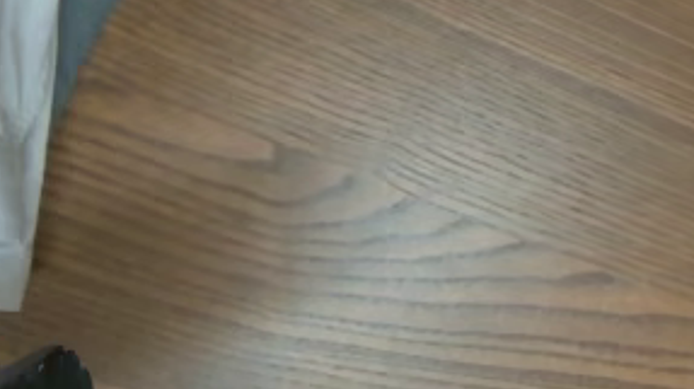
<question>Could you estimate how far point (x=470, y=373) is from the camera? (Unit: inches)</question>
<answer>Looks like 15.4 in.</answer>
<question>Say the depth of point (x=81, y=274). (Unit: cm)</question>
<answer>I'd say 36.6 cm.</answer>
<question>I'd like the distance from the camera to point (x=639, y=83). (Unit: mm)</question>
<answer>Point (x=639, y=83) sits about 407 mm away.</answer>
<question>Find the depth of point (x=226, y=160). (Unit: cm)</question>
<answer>Estimated at 37.5 cm.</answer>
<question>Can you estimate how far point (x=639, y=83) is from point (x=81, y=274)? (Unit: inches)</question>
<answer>roughly 11.4 in</answer>
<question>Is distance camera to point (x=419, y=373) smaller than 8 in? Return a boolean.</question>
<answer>False</answer>
